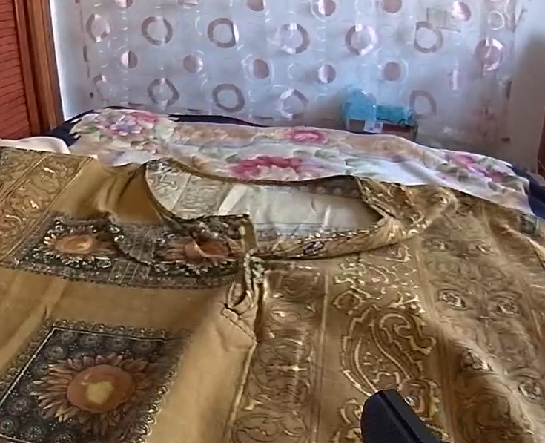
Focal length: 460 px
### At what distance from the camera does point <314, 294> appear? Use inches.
Around 10.8 in

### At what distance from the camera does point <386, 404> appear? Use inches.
Around 3.9 in

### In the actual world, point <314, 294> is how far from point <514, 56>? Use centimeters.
Around 205.2 cm

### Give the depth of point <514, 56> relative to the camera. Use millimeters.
Around 1800 mm

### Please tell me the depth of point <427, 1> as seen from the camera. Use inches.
Around 70.3 in

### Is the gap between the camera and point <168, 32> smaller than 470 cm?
Yes

